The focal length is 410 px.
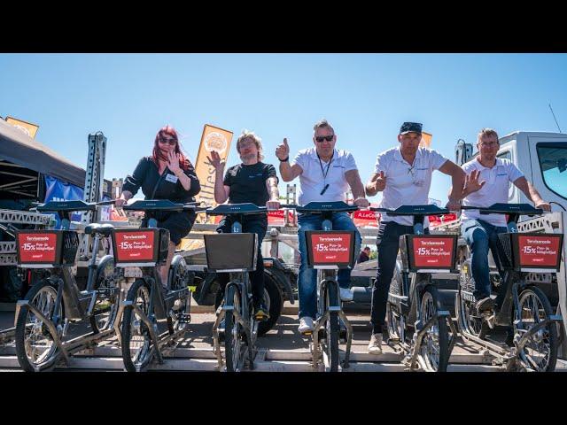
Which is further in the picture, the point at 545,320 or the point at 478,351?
the point at 478,351

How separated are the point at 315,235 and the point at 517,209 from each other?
1.71 meters

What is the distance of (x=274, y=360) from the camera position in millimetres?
3506

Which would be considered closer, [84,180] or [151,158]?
[151,158]

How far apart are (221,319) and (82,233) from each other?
9.13 feet

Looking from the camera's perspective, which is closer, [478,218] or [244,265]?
[244,265]

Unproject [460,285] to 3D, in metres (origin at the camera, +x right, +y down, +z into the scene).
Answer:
(1.98, 0.82, 4.60)

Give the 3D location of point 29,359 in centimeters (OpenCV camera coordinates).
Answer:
(-190, 110, 307)

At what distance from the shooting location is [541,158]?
4820mm

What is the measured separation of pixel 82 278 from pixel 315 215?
3591 millimetres

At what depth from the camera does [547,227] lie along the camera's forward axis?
373cm

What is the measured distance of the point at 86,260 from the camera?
551 cm

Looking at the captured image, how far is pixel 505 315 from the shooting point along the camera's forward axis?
3430 millimetres

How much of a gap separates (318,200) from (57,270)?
231 centimetres

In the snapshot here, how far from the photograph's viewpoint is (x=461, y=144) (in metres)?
6.27

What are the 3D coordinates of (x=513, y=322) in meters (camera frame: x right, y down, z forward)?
(1.87, 0.90, 3.34)

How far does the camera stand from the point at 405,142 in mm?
3738

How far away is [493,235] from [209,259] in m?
2.69

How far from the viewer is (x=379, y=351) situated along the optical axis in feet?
11.6

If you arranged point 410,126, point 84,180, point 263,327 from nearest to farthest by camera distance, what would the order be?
point 410,126 < point 263,327 < point 84,180

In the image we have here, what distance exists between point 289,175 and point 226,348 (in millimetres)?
1570

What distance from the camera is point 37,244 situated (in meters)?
3.31

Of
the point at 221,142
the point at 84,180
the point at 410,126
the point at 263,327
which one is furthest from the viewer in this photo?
the point at 221,142
